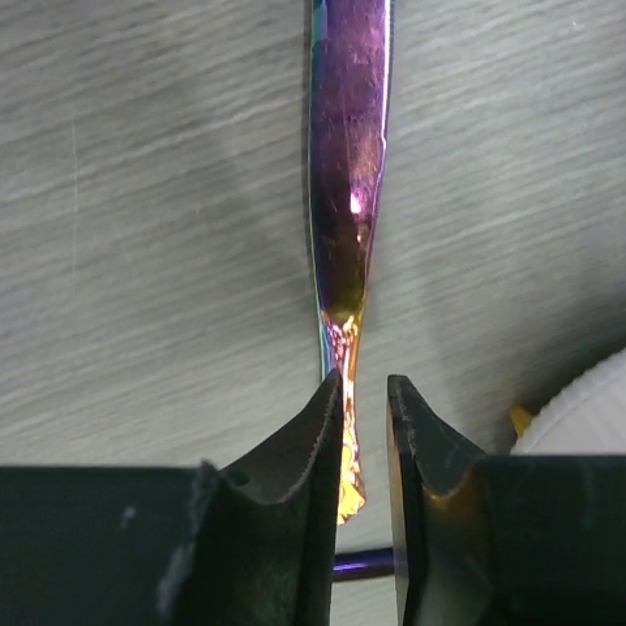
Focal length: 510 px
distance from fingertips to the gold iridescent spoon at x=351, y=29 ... 8.9 cm
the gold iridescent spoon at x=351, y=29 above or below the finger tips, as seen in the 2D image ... above
